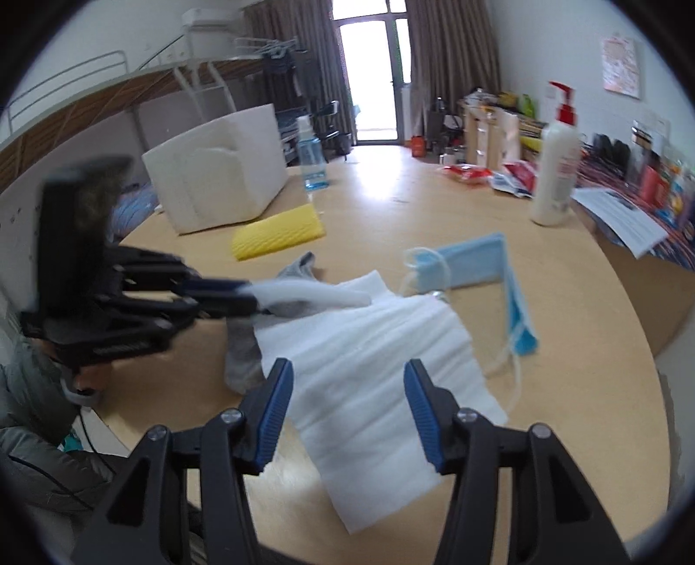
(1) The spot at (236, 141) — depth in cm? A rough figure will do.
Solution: The spot at (236, 141) sits about 28 centimeters away.
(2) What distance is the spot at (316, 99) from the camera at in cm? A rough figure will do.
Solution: Roughly 286 centimeters from the viewpoint.
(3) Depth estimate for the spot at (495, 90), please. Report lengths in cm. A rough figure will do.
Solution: It's about 209 centimeters away.
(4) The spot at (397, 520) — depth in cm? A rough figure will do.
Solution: 10 centimeters or so.
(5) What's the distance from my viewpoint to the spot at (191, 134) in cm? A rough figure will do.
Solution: It's 26 centimeters away.
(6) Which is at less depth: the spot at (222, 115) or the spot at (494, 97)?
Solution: The nearer one is the spot at (494, 97).
